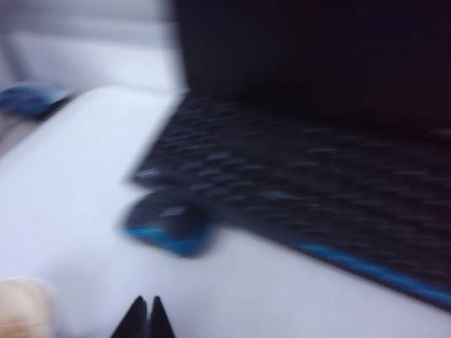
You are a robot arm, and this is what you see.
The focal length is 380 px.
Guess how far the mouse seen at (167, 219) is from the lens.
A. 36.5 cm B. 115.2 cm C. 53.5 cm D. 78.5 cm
A
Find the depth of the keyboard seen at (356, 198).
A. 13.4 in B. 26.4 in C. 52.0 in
A
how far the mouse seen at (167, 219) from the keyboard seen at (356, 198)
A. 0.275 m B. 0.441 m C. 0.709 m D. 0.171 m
D
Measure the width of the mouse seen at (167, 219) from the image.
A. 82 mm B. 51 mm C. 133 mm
A
